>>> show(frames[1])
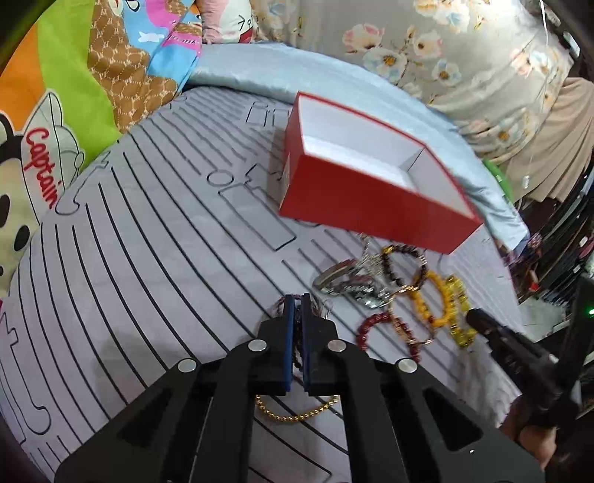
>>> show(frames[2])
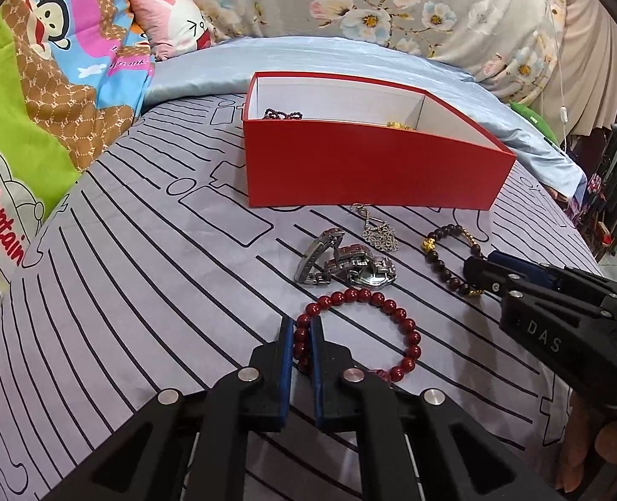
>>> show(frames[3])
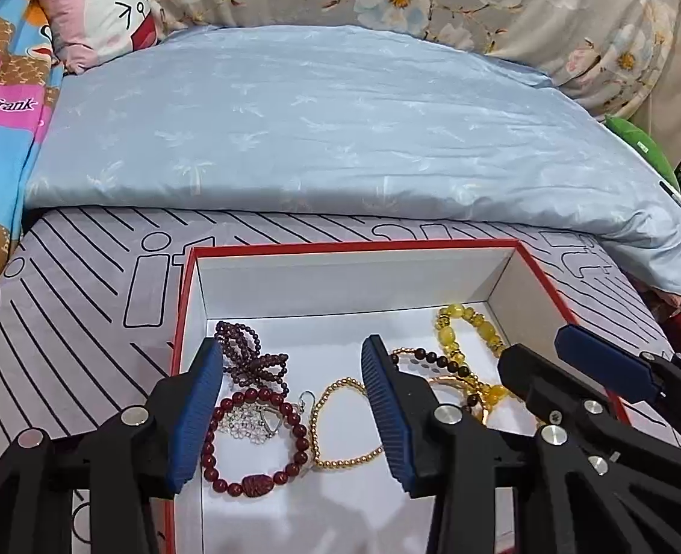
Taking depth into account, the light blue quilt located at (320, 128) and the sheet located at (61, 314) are 34.0 cm apart.
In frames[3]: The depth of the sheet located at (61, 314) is 21.6 cm.
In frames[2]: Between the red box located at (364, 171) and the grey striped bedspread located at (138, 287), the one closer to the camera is the grey striped bedspread.
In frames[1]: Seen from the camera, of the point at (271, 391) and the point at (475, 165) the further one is the point at (475, 165).
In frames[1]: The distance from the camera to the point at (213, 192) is 19.0 cm.
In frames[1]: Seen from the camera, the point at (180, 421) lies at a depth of 4.1 cm.
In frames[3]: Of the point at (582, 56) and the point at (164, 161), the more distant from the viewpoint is the point at (582, 56).
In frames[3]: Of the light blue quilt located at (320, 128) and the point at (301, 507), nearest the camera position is the point at (301, 507).
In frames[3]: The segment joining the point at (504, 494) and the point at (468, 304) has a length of 15.2 cm.
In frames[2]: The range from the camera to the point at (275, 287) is 14.3 cm.
